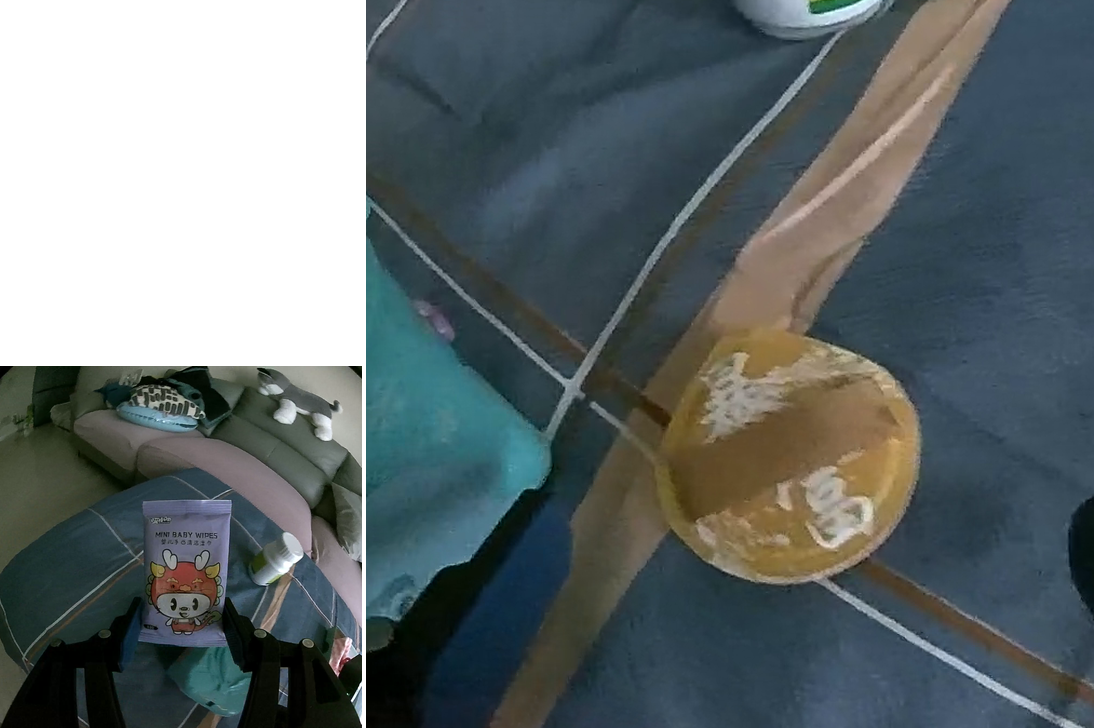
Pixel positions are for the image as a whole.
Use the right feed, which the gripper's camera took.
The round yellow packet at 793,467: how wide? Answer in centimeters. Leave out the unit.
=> 4.8
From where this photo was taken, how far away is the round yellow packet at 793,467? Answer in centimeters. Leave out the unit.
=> 11.8
